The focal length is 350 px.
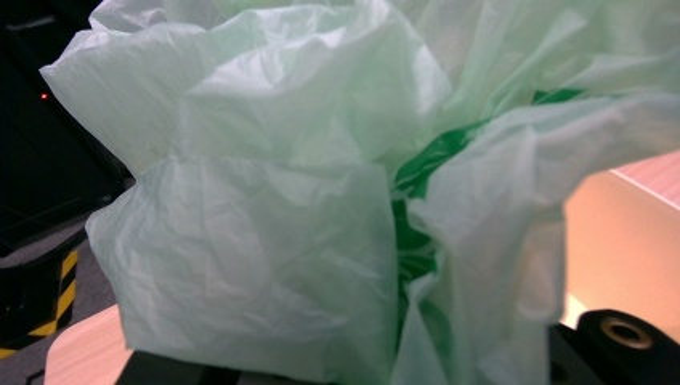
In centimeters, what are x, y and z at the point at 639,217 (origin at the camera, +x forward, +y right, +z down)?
(23.8, 20.7, 1.7)

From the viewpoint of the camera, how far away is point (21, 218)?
1.321 meters

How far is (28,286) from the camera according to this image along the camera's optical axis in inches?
48.26

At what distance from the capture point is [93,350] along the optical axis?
0.366 m

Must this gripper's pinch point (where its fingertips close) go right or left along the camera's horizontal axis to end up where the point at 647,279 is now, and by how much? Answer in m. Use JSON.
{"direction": "right", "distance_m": 0.214}

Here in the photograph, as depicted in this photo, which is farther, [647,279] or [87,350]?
[87,350]

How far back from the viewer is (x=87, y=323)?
15.40 inches

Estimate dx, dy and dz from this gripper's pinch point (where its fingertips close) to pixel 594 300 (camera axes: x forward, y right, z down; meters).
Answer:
(0.187, 0.212, 0.086)

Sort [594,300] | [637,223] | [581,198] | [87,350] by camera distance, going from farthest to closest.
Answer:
1. [87,350]
2. [594,300]
3. [581,198]
4. [637,223]

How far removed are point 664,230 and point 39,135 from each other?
159.6 cm

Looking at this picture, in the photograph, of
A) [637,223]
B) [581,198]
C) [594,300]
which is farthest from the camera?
[594,300]

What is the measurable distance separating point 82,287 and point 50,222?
39.2 centimetres

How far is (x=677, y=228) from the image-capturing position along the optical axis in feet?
0.717

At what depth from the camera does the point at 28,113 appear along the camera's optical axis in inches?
44.81

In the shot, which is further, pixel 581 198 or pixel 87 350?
pixel 87 350

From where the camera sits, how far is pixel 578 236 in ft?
0.949

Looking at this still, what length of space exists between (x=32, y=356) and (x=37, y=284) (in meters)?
0.280

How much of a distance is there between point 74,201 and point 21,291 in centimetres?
36.2

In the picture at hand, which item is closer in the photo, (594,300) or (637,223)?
(637,223)

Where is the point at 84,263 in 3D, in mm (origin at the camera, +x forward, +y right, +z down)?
(1283, -951, 264)

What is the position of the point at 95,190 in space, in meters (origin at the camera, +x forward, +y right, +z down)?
(1.413, -1.000, -0.011)

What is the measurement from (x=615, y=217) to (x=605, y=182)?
28 mm

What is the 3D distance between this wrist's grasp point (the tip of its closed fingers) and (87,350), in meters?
0.409

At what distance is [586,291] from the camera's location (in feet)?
0.997

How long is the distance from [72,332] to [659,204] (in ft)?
1.808

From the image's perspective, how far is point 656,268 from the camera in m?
0.242
